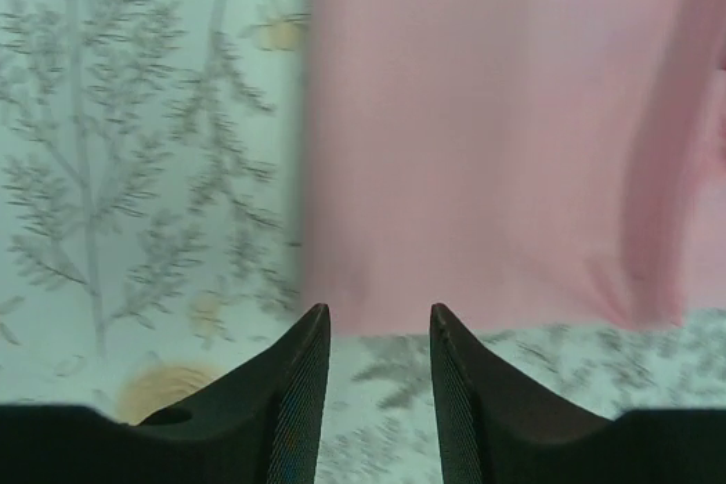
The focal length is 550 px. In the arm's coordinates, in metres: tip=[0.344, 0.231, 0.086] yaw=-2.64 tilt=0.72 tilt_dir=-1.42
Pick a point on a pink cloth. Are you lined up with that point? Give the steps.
Pink cloth: pixel (523, 103)
Spot straight below the gripper: (327, 258)
Offset right in the image ≈ 0.084 m
Offset up in the image ≈ 0.062 m
Image right, in the arm's axes = (cos(yaw), sin(yaw)) = (cos(-2.64), sin(-2.64)) = (-0.877, -0.481)
Image up, in the arm's axes = (-sin(yaw), cos(yaw)) = (0.481, -0.877)
Move = offset right × image right + offset up × image up = 0.084 × (-0.877, -0.481) + 0.062 × (0.481, -0.877) = (-0.044, -0.095) m
Target = tip + move = (0.344, 0.231) + (-0.044, -0.095) = (0.300, 0.136) m
Distance to move = √((-0.044)² + (-0.095)²) = 0.105 m
Lined up (within 0.02 m)? 0.105 ≥ 0.02, so no
